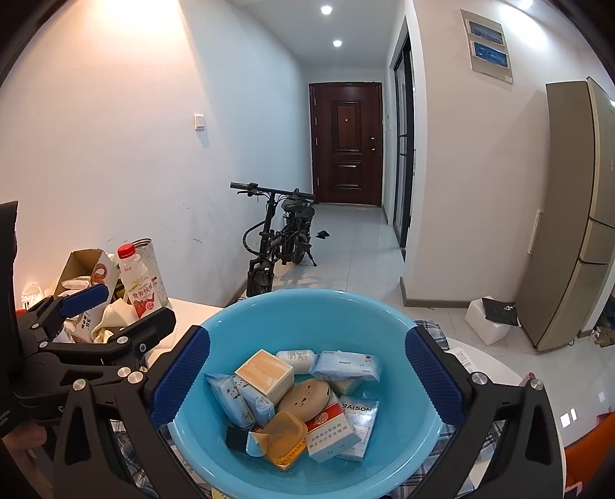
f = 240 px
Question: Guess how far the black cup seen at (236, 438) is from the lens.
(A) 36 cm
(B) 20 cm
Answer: (B) 20 cm

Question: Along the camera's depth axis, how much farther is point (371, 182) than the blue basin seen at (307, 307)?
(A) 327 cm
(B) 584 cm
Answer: (A) 327 cm

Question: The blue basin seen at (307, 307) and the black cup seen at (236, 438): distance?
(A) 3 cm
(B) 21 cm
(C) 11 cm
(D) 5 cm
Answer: (B) 21 cm

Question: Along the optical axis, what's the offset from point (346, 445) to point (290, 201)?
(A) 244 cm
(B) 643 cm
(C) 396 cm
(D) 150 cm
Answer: (D) 150 cm

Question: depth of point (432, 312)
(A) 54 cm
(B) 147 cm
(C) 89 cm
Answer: (B) 147 cm

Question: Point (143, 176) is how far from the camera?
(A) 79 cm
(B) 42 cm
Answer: (A) 79 cm

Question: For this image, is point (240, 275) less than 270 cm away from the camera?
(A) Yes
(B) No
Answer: (A) Yes

